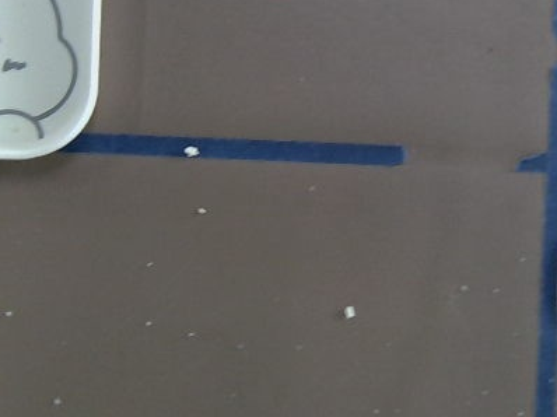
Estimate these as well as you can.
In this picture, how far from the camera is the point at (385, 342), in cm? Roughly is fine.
30 centimetres from the camera.
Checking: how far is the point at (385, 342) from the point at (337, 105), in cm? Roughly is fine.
Just about 11 centimetres.
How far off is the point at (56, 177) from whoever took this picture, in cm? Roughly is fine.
Its depth is about 31 centimetres.
